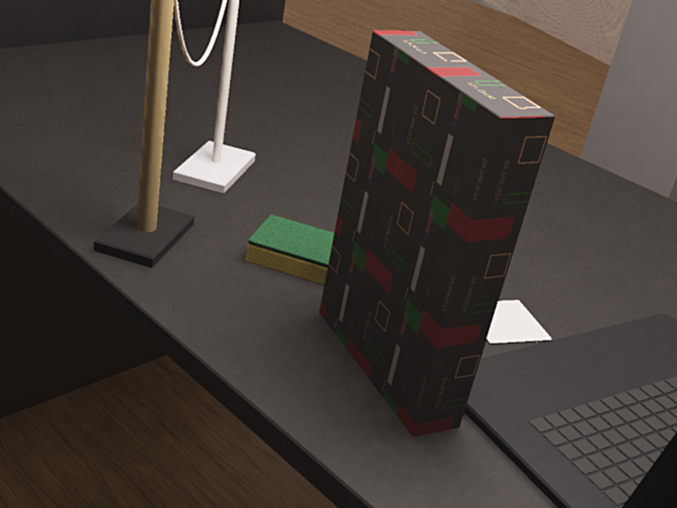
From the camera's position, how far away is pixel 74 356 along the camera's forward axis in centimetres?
194.3

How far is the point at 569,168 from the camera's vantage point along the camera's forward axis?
1.442 metres

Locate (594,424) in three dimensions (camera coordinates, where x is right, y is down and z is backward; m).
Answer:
(0.240, 0.160, -0.849)

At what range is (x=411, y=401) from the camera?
2.634 feet

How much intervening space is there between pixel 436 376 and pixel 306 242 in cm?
30.1

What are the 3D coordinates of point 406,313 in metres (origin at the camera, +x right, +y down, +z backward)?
(0.060, 0.053, -0.797)

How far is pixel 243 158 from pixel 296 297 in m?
0.325

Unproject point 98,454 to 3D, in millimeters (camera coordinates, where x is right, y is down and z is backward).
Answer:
(-498, 415, -1836)

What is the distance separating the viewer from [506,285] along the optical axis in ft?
3.535

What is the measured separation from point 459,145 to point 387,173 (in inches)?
4.48

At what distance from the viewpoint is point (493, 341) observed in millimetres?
962

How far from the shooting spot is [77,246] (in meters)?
0.989

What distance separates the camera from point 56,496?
1.719m

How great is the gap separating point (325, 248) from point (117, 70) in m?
0.667

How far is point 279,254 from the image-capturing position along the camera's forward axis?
1.005 m

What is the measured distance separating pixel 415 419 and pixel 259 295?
24.9 centimetres

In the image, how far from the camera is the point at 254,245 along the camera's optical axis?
1009 millimetres
